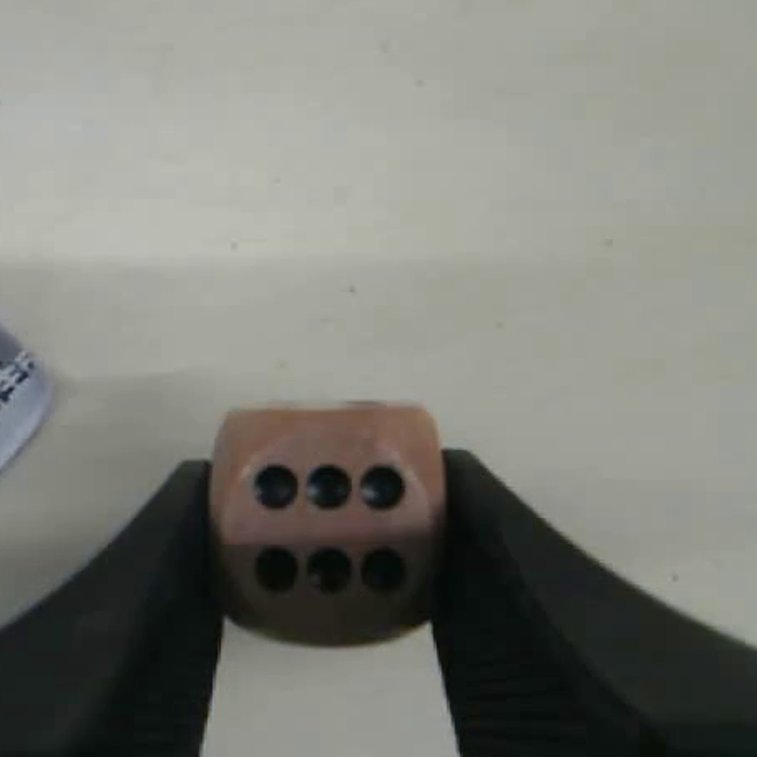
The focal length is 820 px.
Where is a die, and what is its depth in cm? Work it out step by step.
Location: (324, 492)
Endpoints: (327, 407), (327, 643)
Apparent span = 643 − 407 = 236 px
Real span ≈ 3.0 cm
Distance from the camera = focal length × real span ÷ apparent span = 820 × 3.0 ÷ 236 = 10.4 cm
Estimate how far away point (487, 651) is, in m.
0.091
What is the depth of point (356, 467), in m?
0.103
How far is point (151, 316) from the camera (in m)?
0.190
